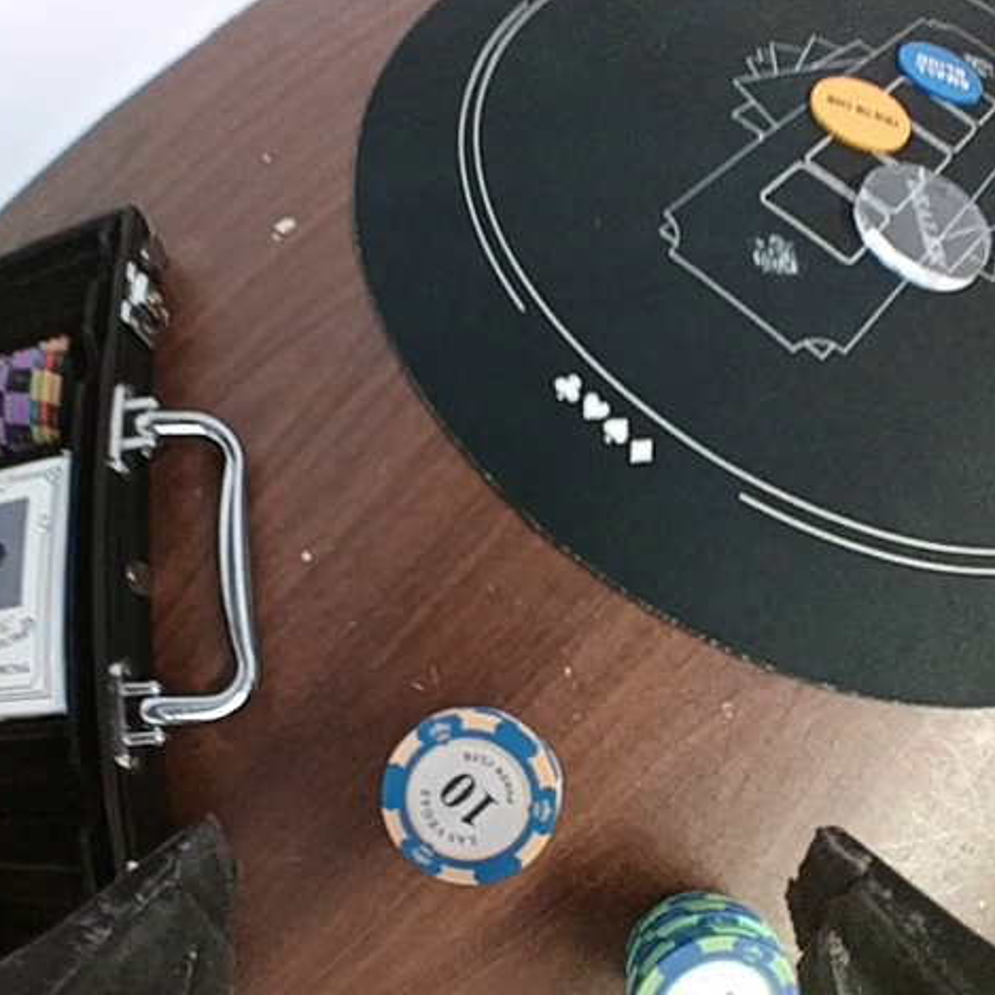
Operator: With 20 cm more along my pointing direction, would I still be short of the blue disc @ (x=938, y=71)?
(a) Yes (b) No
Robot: a
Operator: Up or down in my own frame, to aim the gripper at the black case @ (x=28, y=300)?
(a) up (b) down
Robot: a
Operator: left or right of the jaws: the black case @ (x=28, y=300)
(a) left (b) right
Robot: a
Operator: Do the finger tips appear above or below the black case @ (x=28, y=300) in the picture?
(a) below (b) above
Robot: a
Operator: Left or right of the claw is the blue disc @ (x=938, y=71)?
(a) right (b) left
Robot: a
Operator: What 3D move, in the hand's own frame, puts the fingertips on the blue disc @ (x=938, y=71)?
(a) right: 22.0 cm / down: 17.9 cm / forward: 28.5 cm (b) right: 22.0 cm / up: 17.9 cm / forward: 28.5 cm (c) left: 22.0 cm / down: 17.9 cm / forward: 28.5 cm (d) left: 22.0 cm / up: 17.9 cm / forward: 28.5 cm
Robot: b
